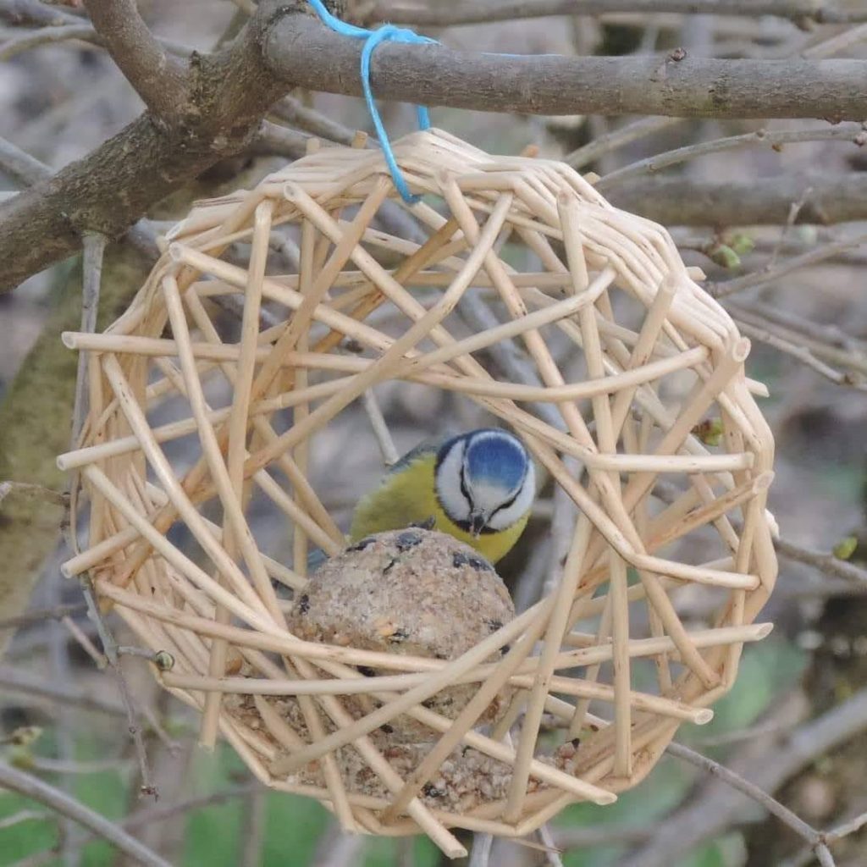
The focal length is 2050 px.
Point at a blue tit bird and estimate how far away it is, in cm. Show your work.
Location: (457, 493)
Opposite edges: (356, 506), (535, 480)
Size in the image = √((535 − 356)² + (506 − 480)²) = 181 px
Actual size ≈ 6.5 cm
Depth = focal length × actual size ÷ size in the image = 2050 × 6.5 ÷ 181 = 73.6 cm
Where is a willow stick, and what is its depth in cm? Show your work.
Location: (240, 439)
Opposite edges: (210, 747), (266, 201)
Size in the image = √((266 − 210)² + (747 − 201)²) = 549 px
Actual size ≈ 14.1 cm
Depth = focal length × actual size ÷ size in the image = 2050 × 14.1 ÷ 549 = 52.7 cm
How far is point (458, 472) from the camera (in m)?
0.743
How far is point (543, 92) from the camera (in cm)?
51.4
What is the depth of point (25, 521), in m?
0.727
